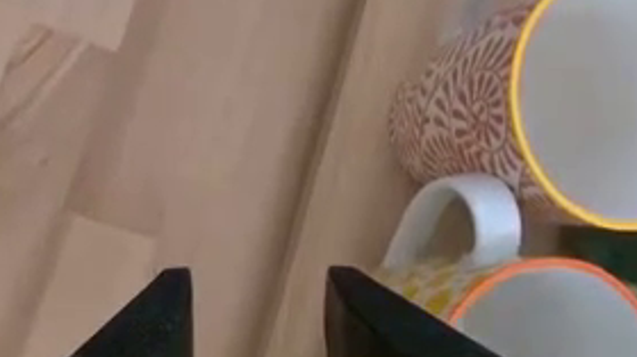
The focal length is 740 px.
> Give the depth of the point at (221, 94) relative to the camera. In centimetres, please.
35.7 cm
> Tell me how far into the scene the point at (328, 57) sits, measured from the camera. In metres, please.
0.378 m
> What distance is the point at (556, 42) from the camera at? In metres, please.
0.250 m
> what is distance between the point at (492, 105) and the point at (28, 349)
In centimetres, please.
22.5 cm
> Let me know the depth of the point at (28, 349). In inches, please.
12.6 in
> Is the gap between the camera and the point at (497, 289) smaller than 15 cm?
No
